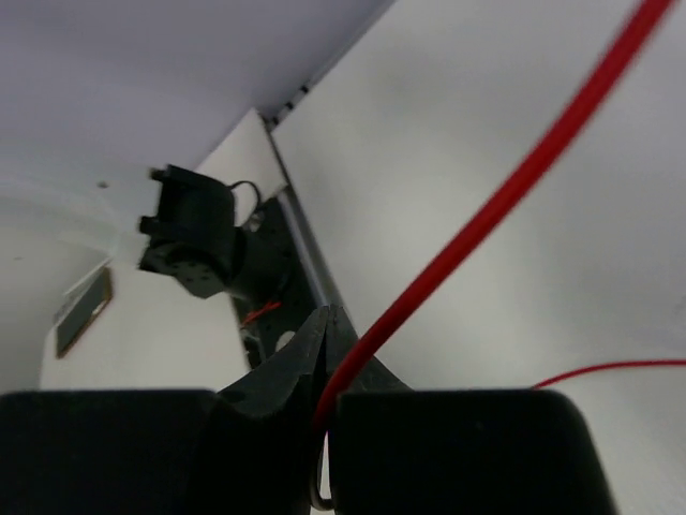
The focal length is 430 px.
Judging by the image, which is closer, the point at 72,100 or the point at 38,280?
the point at 72,100

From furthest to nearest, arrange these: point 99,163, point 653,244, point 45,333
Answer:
1. point 45,333
2. point 99,163
3. point 653,244

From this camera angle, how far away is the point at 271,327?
0.404 metres

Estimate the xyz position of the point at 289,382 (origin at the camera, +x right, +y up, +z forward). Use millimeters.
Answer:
(-11, -23, 81)

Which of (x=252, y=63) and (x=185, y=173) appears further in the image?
(x=252, y=63)

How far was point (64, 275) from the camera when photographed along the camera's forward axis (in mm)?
725

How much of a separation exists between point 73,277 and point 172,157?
0.308 metres

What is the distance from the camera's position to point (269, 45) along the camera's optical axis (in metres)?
0.548

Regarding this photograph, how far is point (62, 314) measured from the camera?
76.5 cm

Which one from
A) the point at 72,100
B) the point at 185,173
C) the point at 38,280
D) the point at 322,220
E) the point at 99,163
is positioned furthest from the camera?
the point at 38,280

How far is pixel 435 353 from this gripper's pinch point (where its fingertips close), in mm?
170

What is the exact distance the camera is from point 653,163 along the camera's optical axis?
0.829 feet

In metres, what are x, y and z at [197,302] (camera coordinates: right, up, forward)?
(-0.177, -0.050, 0.509)

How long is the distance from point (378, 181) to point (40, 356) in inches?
31.83

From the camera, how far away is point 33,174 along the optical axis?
27.5cm

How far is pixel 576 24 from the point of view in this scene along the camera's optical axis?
0.321 m

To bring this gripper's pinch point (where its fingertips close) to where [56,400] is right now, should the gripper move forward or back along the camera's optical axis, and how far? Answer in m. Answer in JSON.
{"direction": "back", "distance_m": 0.116}

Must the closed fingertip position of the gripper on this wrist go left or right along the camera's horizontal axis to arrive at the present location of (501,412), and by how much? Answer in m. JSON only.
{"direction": "right", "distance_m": 0.017}

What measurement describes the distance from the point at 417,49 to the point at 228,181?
11.33 inches

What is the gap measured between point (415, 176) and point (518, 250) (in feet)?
0.391

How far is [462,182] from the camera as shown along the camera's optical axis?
0.335 m

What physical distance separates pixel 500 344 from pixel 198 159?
530 millimetres

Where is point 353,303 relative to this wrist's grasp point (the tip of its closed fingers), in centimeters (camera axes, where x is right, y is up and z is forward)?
(1.2, -1.7, 21.1)

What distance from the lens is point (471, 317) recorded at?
0.291 metres

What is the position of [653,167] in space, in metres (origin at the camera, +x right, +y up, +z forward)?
(0.186, 0.056, 0.252)

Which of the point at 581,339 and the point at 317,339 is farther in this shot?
the point at 581,339

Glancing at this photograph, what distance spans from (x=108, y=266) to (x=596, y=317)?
72.8cm
